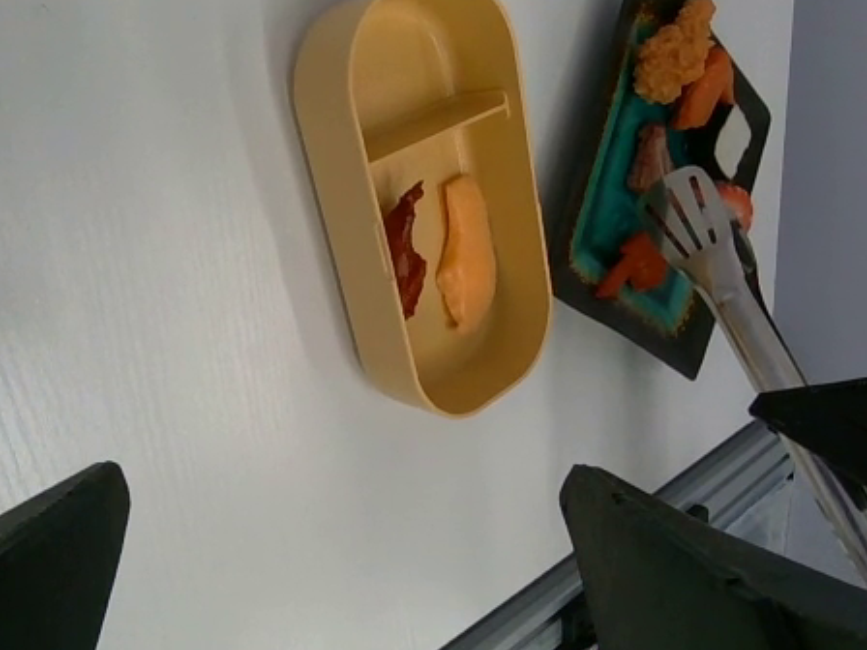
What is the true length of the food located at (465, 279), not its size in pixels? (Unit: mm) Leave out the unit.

79

